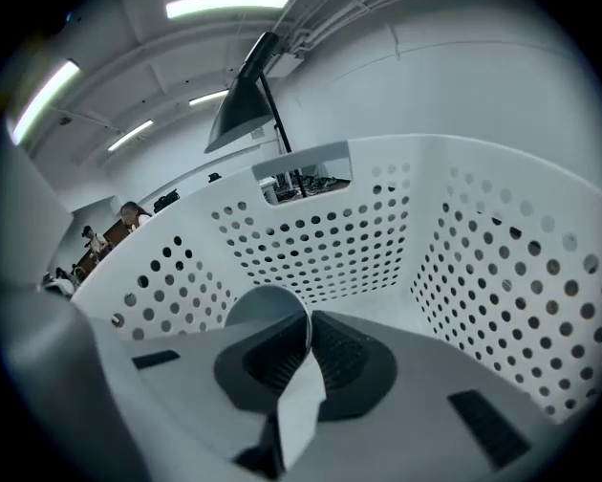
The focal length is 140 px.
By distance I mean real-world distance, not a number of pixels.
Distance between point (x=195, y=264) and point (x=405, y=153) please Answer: Roughly 21.5 cm.
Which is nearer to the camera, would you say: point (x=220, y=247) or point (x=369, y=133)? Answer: Point (x=220, y=247).
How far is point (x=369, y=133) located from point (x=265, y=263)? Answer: Roughly 286.0 cm.
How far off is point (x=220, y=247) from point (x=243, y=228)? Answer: Roughly 3.8 cm.
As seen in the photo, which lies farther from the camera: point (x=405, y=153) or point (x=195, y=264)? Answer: Point (x=195, y=264).
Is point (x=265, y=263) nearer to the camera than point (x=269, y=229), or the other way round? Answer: Point (x=269, y=229).
